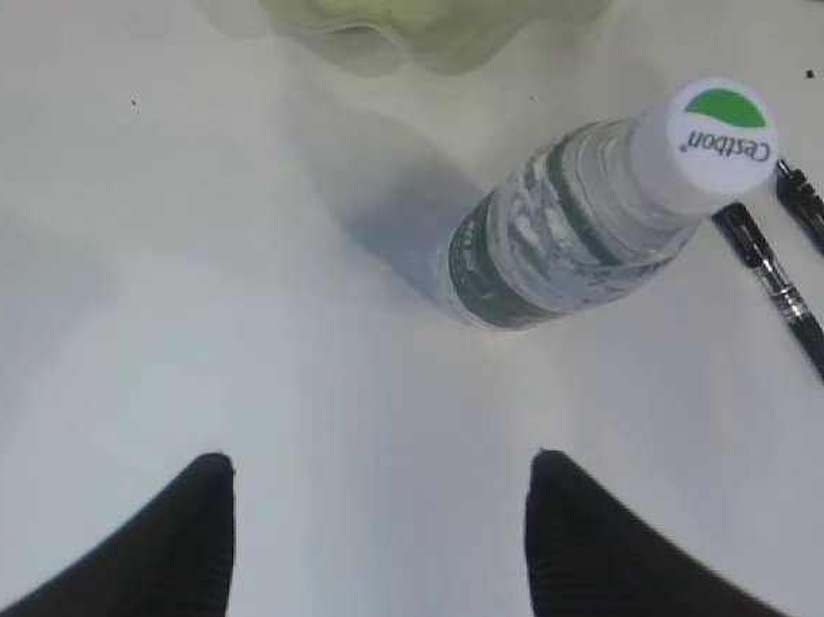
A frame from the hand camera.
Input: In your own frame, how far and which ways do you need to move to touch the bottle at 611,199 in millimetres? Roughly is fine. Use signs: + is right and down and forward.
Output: [64, -34, 92]
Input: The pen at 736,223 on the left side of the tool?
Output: no
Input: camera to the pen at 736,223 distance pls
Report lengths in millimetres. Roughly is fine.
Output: 357
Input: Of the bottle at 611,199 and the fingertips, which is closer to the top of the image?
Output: the bottle at 611,199
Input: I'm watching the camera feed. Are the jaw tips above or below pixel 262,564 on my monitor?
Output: above
